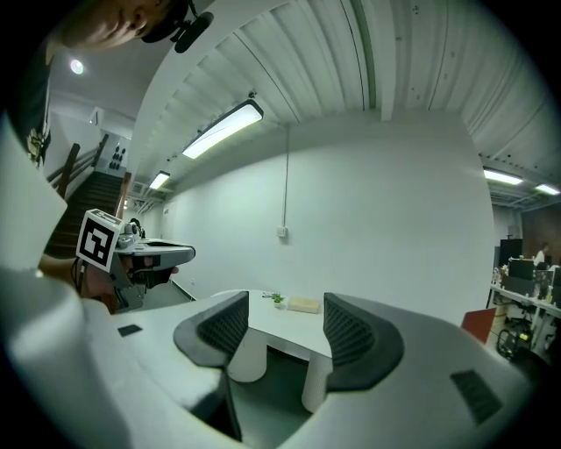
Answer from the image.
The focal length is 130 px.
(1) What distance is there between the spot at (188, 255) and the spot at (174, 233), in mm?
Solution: 3239 millimetres
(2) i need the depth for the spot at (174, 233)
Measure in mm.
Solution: 2533 millimetres
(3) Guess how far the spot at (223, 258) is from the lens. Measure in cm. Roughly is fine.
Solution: 161 centimetres
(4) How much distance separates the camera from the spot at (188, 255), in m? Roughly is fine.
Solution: 0.21 metres
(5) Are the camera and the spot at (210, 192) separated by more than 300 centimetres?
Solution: no
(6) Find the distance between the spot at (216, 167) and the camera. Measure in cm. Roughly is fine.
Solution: 197 centimetres
